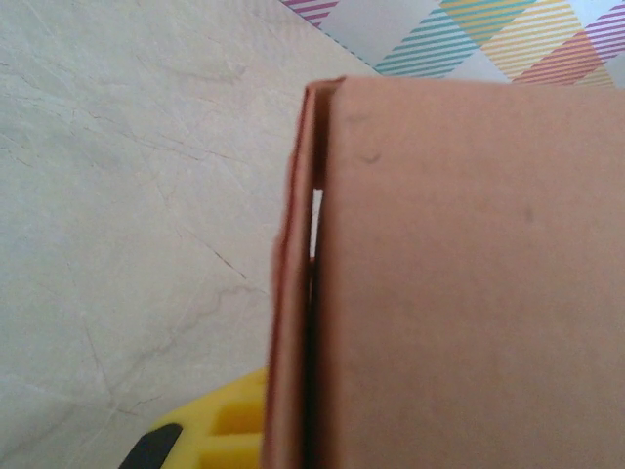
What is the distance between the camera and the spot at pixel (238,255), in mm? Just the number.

171

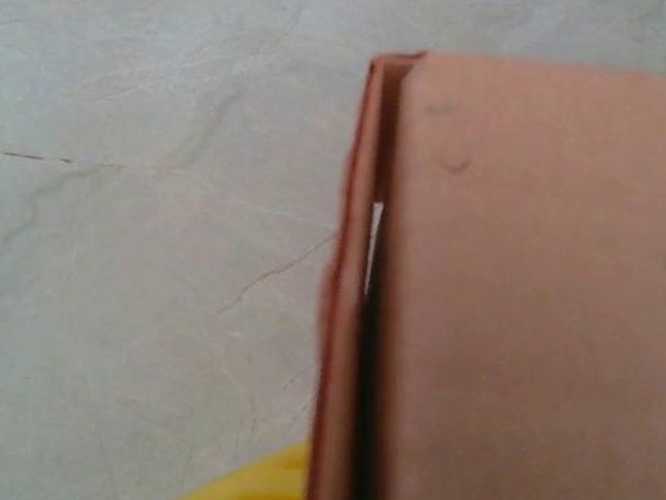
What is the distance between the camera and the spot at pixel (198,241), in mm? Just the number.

143

